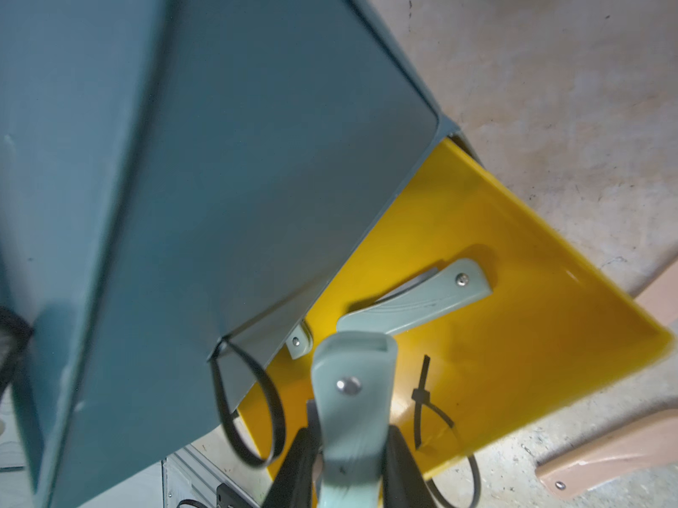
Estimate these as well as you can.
<question>Between the held mint knife seen at (351, 387) and the spot at (553, 92), which is further from where the shot was taken? Answer in a sentence.</question>
<answer>It's the spot at (553, 92).</answer>
<question>For the spot at (621, 462) and the teal tier seen at (288, 169), which is farther from the camera? Answer in a sentence.</question>
<answer>The spot at (621, 462) is more distant.</answer>
<question>Depth reading at the spot at (154, 327)? Tell me briefly.</question>
<answer>Approximately 7.2cm.</answer>
<question>What's the camera's distance to the spot at (354, 184)? Tell me briefly.</question>
<answer>7.8cm.</answer>
